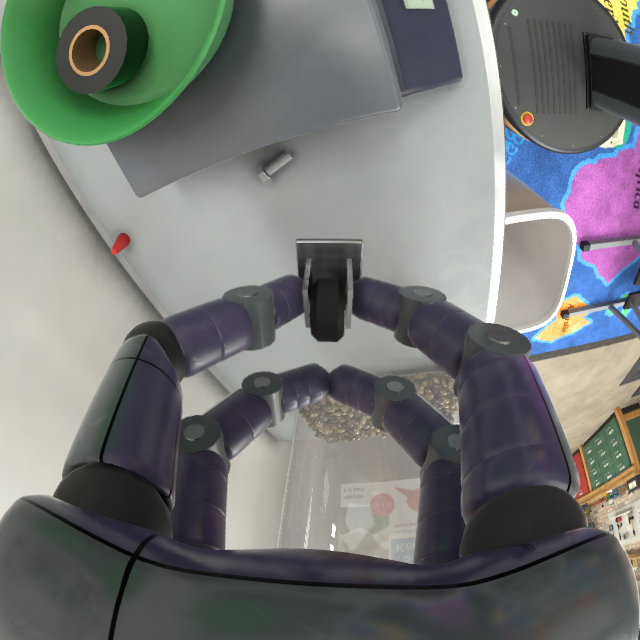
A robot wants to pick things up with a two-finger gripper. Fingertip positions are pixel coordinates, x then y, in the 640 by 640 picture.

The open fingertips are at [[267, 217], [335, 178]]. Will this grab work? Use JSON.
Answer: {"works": false, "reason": "misses"}

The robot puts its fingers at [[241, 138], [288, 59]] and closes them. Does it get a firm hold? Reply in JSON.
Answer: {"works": false, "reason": "misses"}

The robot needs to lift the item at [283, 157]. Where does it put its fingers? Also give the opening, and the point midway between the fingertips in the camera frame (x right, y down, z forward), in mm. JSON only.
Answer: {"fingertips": [[247, 173], [305, 155]], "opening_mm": 51, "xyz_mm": [-35, -125, 232]}

